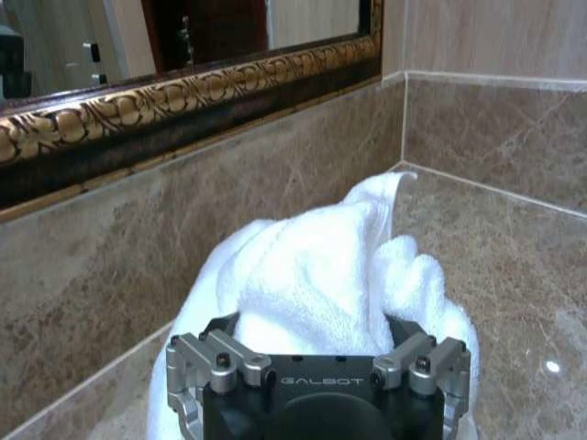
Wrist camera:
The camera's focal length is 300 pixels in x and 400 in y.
Which is nearest the camera out of the surface at (515, 262) and the surface at (125, 203)? Return JSON.
=> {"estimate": "surface at (125, 203)"}
Which is nearest the camera out of the surface at (326, 141) and the surface at (140, 253)? Return JSON.
=> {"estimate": "surface at (140, 253)"}
What is the depth value of the surface at (497, 338) (mm)? Return JSON.
=> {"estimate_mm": 255}
what is distance of the surface at (91, 303) to the camera
[mm] Return JSON.
=> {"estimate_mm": 263}
If I'm looking through this camera, how far away is the surface at (105, 275) (mm)? Return JSON.
=> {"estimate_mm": 266}
